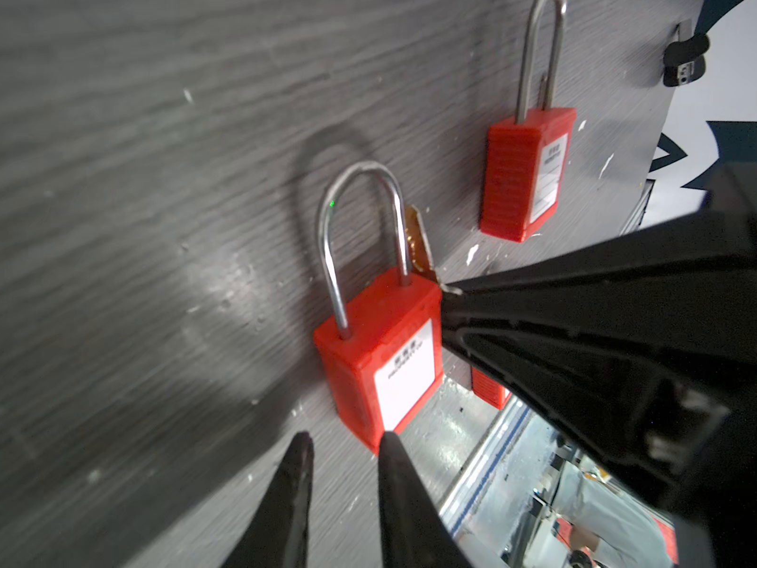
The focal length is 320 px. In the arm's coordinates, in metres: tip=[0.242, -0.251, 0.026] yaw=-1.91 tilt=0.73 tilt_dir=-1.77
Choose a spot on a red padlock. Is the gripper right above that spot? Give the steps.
Red padlock: at (380, 351)
Where the gripper would land: (305, 419)
Error right in the picture ≈ 0.011 m
Error up in the picture ≈ 0.030 m
Picture right, in the arm's axes = (cos(yaw), sin(yaw)) = (cos(-1.91), sin(-1.91)) = (-0.333, -0.943)
Picture up, in the arm's axes = (-sin(yaw), cos(yaw)) = (0.943, -0.333)
Move = error right * picture right + error up * picture up = 0.011 * (-0.333, -0.943) + 0.030 * (0.943, -0.333) = (0.025, -0.020) m
Target = tip + move = (0.242, -0.251) + (0.025, -0.020) = (0.267, -0.271) m
Distance to move = sqrt(0.025^2 + (-0.020)^2) = 0.032 m
Lined up (within 0.02 m)? 0.032 >= 0.02, so no
